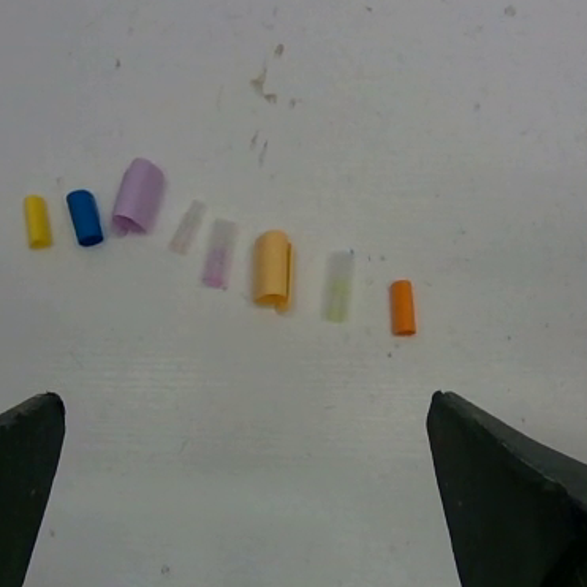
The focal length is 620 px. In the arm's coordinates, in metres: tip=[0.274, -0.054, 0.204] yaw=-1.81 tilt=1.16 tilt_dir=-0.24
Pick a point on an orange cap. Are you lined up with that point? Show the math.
Orange cap: pixel (402, 307)
Spot straight below the gripper: (267, 460)
Gap right in the image: about 0.076 m
Gap up in the image: about 0.084 m
Image right, in the arm's axes = (cos(yaw), sin(yaw)) = (cos(-1.81), sin(-1.81)) = (-0.237, -0.972)
Image up, in the arm's axes = (-sin(yaw), cos(yaw)) = (0.972, -0.237)
Move = gap right * image right + gap up * image up = 0.076 * (-0.237, -0.972) + 0.084 * (0.972, -0.237) = (0.064, -0.094) m
Target = tip + move = (0.274, -0.054) + (0.064, -0.094) = (0.338, -0.148) m
Distance to move = sqrt(0.064^2 + (-0.094)^2) = 0.114 m
Lined up (within 0.02 m)? 0.114 >= 0.02, so no
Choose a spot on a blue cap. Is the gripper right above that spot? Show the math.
Blue cap: pixel (83, 208)
Spot straight below the gripper: (267, 460)
Gap right in the image: about -0.109 m
Gap up in the image: about 0.141 m
Image right, in the arm's axes = (cos(yaw), sin(yaw)) = (cos(-1.81), sin(-1.81)) = (-0.237, -0.972)
Image up, in the arm's axes = (-sin(yaw), cos(yaw)) = (0.972, -0.237)
Move = gap right * image right + gap up * image up = -0.109 * (-0.237, -0.972) + 0.141 * (0.972, -0.237) = (0.163, 0.073) m
Target = tip + move = (0.274, -0.054) + (0.163, 0.073) = (0.437, 0.019) m
Distance to move = sqrt(0.163^2 + 0.073^2) = 0.179 m
Lined up (within 0.02 m)? 0.179 >= 0.02, so no
